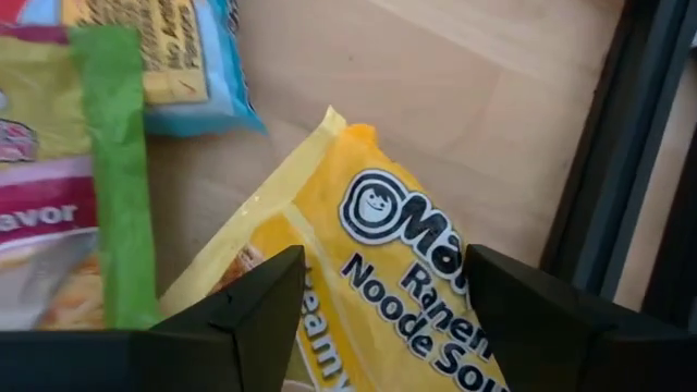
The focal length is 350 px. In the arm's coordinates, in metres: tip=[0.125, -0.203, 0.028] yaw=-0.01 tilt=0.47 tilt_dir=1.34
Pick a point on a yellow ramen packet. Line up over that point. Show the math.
Yellow ramen packet: at (370, 273)
Going straight down, the gripper lands at: (384, 256)
Offset right in the picture ≈ -0.005 m
Offset up in the picture ≈ -0.004 m
Picture right, in the arm's axes = (cos(yaw), sin(yaw)) = (cos(-0.01), sin(-0.01)) = (1.000, -0.010)
Picture up, in the arm's axes = (-sin(yaw), cos(yaw)) = (0.010, 1.000)
Move = offset right * picture right + offset up * picture up = -0.005 * (1.000, -0.010) + (-0.004) * (0.010, 1.000) = (-0.005, -0.004) m
New position = tip + move = (0.125, -0.203) + (-0.005, -0.004) = (0.120, -0.207) m
Distance to move = sqrt((-0.005)^2 + (-0.004)^2) = 0.006 m
Lined up already (within 0.02 m)? 0.006 < 0.02, so yes
